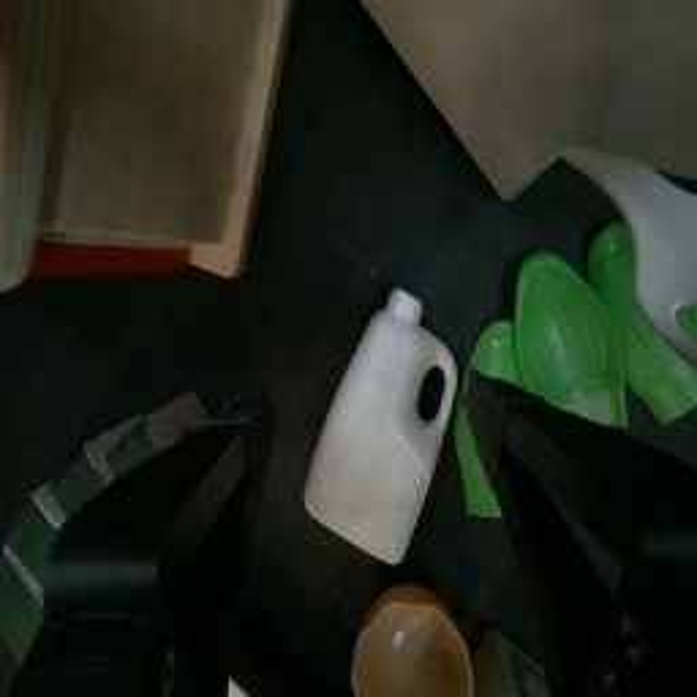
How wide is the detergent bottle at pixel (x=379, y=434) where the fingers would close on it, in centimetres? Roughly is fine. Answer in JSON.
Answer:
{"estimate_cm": 4}
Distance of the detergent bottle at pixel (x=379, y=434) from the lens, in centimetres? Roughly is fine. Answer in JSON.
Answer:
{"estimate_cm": 15}
